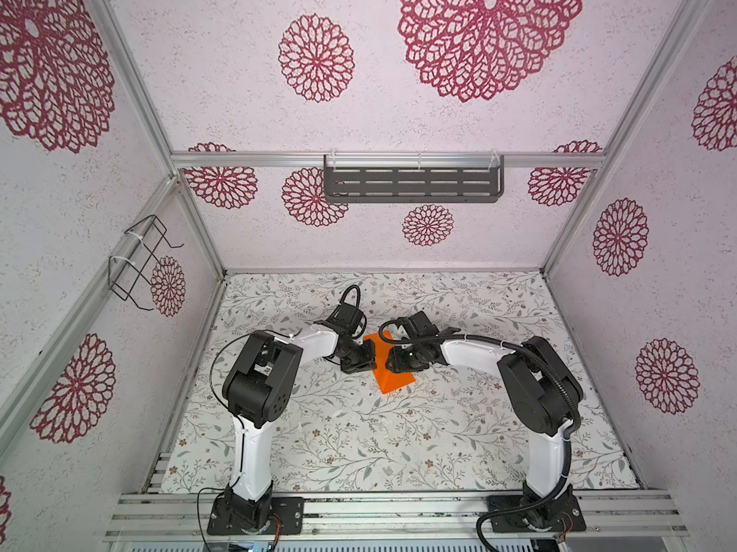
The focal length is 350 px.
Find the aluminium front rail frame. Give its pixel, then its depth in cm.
(166, 516), 77.0 cm
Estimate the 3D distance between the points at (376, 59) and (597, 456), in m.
1.075
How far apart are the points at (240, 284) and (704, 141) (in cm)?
126.4
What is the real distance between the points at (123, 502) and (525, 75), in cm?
135.5
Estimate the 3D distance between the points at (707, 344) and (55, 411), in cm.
125.5
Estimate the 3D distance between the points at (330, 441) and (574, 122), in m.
1.026
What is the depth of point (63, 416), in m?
0.639
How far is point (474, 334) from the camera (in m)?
1.072
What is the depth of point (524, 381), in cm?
53.1
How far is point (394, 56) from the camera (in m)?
0.776
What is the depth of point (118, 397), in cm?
77.6
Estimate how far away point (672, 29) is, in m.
0.736
